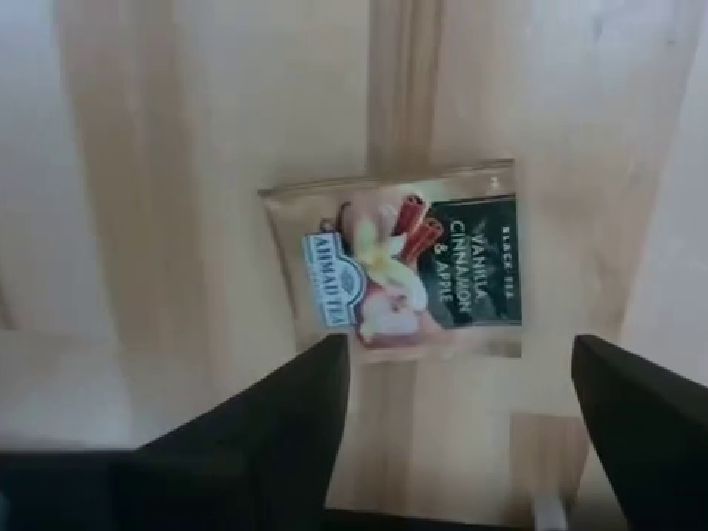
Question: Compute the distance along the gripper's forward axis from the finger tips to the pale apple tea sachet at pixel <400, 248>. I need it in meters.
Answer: The remaining forward travel before the fingers are even with the pale apple tea sachet at pixel <400, 248> is 0.044 meters.

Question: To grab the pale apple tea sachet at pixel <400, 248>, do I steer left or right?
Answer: Relative to my fingers, the pale apple tea sachet at pixel <400, 248> is on my left.

